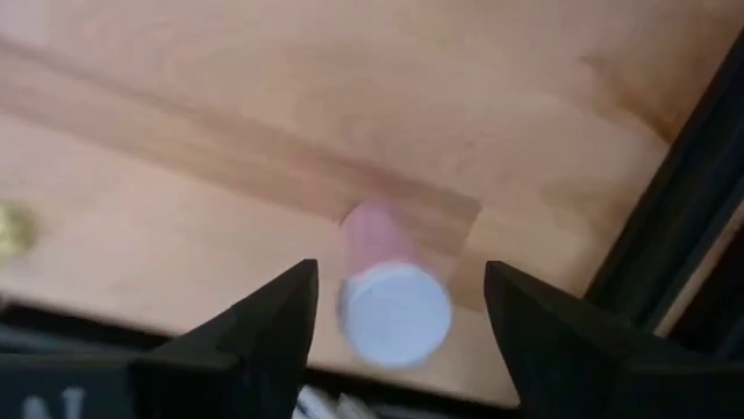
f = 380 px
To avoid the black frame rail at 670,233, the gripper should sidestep left.
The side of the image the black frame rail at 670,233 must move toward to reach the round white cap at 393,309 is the left.
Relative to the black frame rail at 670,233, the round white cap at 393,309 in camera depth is closer.
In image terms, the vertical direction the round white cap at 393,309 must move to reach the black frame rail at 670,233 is up.
